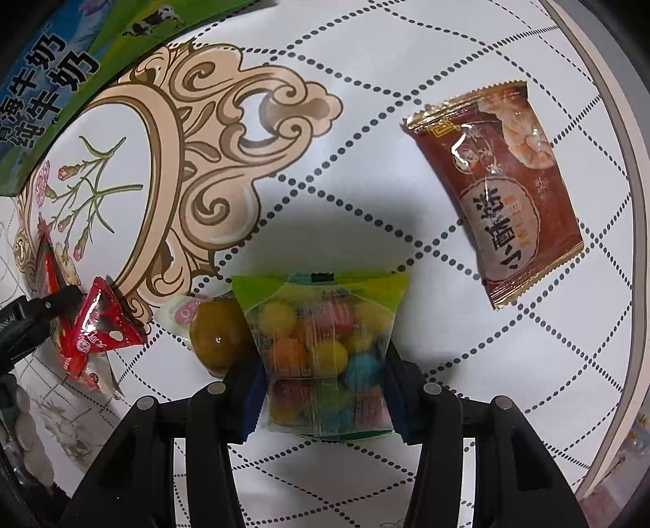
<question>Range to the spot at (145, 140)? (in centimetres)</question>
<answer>9.3 centimetres.</answer>
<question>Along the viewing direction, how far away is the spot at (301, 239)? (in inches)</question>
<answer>4.2 inches.</answer>
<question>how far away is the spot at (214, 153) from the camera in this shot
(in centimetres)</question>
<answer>9.7 centimetres.</answer>
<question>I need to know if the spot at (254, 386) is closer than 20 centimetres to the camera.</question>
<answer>Yes.</answer>
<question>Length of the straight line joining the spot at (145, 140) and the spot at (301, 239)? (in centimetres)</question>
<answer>10.1 centimetres.</answer>
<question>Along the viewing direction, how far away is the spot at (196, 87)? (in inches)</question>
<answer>3.4 inches.</answer>
